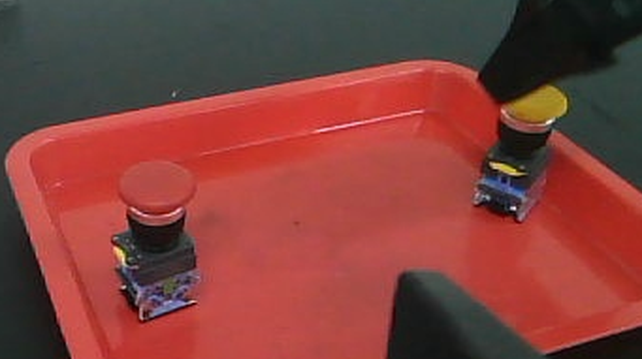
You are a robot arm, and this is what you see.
**Question:** How far away from the fingertips is the red-capped button? Use millimeters. Number only.
**Answer:** 332

